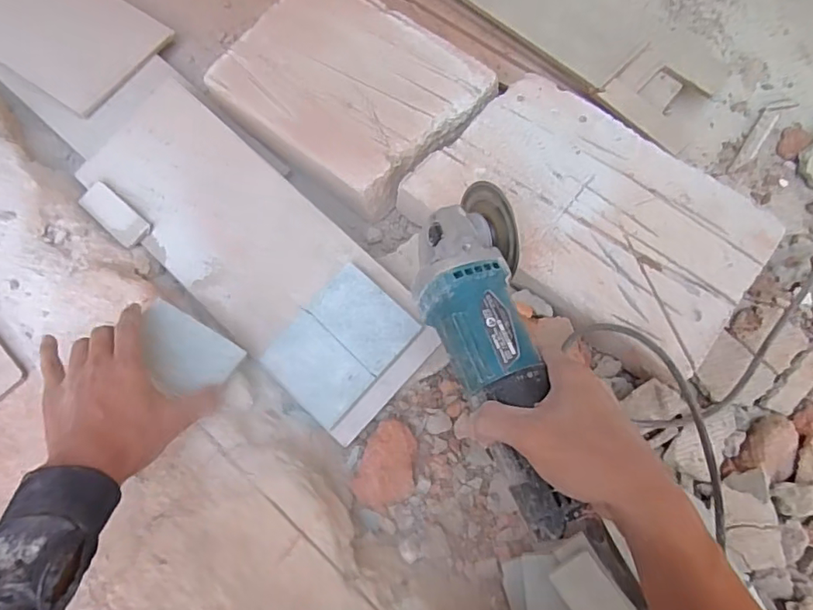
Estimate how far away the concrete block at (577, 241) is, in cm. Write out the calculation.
Opposite edges: (438, 150), (726, 326)
Actual span ≈ 34.8 cm
Span in the image = √((726 - 438)² + (326 - 150)²) = 338 px
Focal length ≈ 540 px
Distance = focal length · actual span / span in the image = 540 · 34.8 / 338 = 55.6 cm
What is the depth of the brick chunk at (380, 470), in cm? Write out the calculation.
Opposite edges: (402, 421), (369, 508)
Actual span ≈ 8.8 cm
Span in the image = √((402 - 369)² + (508 - 421)²) = 93 px
Distance = focal length · actual span / span in the image = 540 · 8.8 / 93 = 51.1 cm
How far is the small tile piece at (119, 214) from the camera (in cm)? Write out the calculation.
Opposite edges: (87, 189), (142, 240)
Actual span ≈ 8.0 cm
Span in the image = √((142 - 87)² + (240 - 189)²) = 75 px
Distance = focal length · actual span / span in the image = 540 · 8.0 / 75 = 57.6 cm
